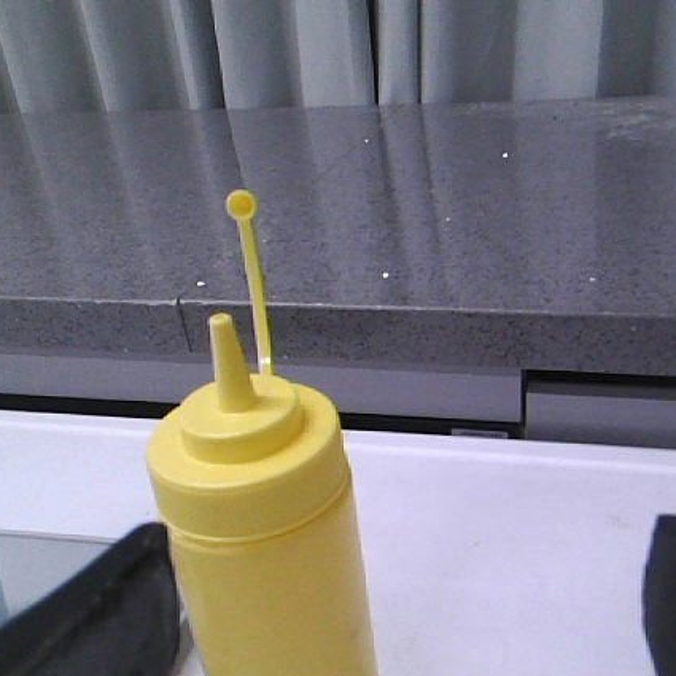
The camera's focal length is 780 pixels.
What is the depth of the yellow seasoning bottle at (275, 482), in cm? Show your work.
True size ≈ 5.8 cm
Edge pixels: (160, 507), (347, 468)
Apparent size = sqrt((347 - 160)^2 + (507 - 468)^2) = 191 px
Distance = focal length * true size / apparent size = 780 * 5.8 / 191 = 23.7 cm
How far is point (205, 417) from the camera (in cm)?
23.6
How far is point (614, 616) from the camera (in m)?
0.377
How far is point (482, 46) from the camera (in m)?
1.007
